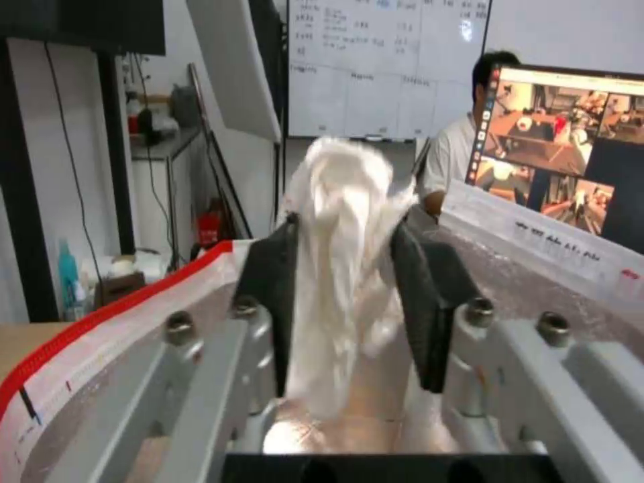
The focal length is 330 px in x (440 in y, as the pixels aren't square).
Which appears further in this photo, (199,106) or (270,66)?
(199,106)

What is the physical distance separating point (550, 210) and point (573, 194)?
67 mm

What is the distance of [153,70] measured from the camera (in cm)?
256.4

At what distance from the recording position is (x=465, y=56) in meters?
2.715

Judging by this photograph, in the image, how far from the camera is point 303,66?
2562 millimetres

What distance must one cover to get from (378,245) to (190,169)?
7.962ft

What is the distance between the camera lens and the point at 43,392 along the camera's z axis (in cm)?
17.6

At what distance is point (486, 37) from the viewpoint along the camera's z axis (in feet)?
8.810

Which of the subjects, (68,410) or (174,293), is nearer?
(68,410)

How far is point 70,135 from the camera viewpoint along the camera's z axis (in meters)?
1.020

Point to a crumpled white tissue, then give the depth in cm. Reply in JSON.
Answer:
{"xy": [342, 267], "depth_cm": 13.1}

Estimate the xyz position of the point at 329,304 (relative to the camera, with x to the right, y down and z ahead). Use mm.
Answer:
(3, 20, 142)

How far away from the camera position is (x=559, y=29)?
266.1cm

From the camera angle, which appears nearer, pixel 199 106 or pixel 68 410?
pixel 68 410

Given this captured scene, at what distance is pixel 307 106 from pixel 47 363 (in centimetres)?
260.6

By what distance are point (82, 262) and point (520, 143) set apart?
1479mm

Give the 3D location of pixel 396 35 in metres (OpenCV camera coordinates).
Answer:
(0.590, -1.233, 2.596)

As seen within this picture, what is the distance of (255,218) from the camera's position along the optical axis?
304.4 centimetres
